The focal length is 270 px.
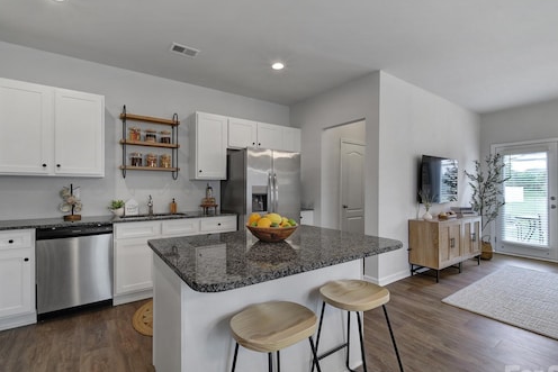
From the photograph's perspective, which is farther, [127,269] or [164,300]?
[127,269]

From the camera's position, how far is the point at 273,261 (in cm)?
126

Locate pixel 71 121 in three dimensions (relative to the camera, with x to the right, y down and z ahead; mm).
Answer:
(-2175, -665, 2700)

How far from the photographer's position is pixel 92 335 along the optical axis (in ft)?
7.14

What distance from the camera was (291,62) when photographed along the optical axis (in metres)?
3.30

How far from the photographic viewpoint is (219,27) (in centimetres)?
255

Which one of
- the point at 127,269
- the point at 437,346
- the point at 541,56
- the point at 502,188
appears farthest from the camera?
the point at 502,188

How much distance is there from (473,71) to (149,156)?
4309mm

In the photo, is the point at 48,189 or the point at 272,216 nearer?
the point at 272,216

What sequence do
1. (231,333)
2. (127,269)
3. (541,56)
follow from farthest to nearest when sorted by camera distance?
(541,56)
(127,269)
(231,333)

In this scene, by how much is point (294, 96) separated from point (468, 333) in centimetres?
368

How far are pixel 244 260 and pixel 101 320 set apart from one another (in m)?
2.11

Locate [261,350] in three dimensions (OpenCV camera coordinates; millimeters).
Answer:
(-73, 634, 1030)

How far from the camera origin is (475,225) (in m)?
4.59

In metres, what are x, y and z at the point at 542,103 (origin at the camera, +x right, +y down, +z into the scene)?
(4.57, -1.42, 5.13)

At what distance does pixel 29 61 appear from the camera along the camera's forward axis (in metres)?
2.76

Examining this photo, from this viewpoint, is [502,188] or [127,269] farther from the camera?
[502,188]

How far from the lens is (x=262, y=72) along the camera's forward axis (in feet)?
11.6

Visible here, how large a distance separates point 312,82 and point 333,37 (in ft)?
3.73

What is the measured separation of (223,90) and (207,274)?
3.64 meters

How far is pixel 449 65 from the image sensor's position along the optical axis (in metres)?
3.52

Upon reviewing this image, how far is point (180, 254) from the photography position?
1.35 metres

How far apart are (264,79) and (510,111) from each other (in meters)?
4.87
